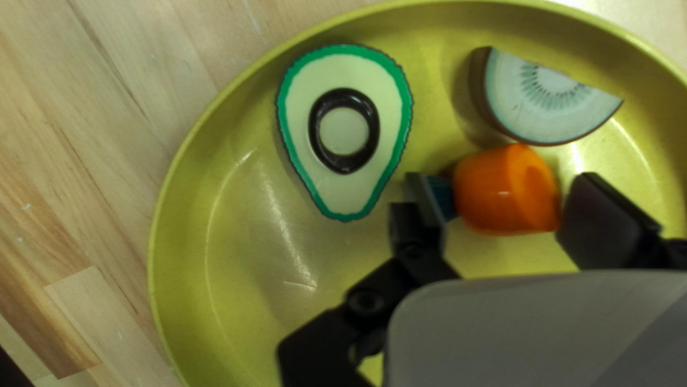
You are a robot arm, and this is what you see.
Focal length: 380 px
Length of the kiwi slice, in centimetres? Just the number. 4.4
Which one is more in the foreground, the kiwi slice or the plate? kiwi slice
